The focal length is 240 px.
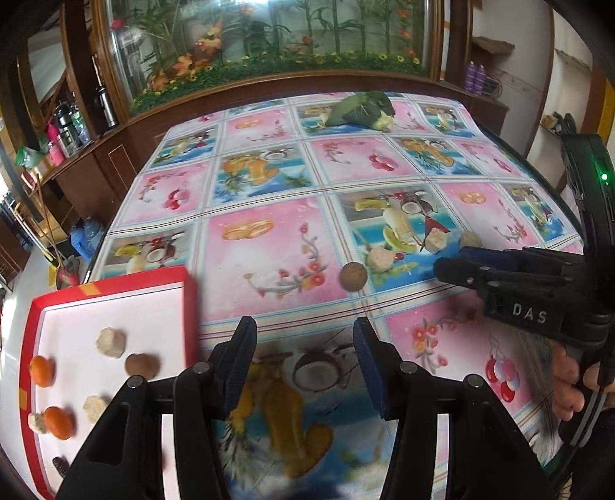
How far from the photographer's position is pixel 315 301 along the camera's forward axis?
0.609 ft

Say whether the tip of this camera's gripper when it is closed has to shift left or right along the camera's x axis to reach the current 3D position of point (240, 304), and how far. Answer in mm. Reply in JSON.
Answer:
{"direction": "left", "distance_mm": 53}

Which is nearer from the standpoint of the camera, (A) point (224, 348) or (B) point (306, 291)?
(A) point (224, 348)

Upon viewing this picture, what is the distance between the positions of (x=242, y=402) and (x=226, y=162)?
32.2 centimetres

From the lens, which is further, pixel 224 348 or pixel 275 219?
pixel 275 219

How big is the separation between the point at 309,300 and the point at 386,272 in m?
0.07

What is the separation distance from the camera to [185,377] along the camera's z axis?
0.07 meters

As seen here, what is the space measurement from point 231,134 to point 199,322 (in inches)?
14.42

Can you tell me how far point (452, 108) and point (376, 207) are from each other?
0.49 metres

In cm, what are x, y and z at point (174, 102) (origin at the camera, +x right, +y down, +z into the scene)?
(-65.8, -79.8, 86.5)

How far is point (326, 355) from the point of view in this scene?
0.520 feet

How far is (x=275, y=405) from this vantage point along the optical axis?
0.455ft

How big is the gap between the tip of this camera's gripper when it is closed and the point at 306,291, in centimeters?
6.2

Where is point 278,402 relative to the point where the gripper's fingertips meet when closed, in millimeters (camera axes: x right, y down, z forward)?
(-18, 62, 10)

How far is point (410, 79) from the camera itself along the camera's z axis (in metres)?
0.94

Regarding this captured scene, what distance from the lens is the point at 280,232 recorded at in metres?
0.23

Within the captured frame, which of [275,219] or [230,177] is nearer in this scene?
[275,219]

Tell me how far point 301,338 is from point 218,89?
1.21 metres

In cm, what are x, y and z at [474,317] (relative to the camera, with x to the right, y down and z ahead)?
(14.7, 4.9, 16.3)

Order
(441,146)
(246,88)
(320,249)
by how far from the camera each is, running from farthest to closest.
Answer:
(246,88) > (441,146) > (320,249)

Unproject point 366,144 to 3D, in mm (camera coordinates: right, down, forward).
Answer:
(98, -186, 338)

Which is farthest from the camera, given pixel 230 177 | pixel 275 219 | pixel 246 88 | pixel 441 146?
pixel 246 88

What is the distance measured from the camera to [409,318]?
170 millimetres

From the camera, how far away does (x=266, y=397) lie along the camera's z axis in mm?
142

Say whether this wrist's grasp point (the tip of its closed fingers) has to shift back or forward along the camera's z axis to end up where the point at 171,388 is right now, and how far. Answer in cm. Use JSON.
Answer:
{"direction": "back", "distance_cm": 6.3}

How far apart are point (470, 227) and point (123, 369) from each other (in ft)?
1.23

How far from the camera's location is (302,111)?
41.4cm
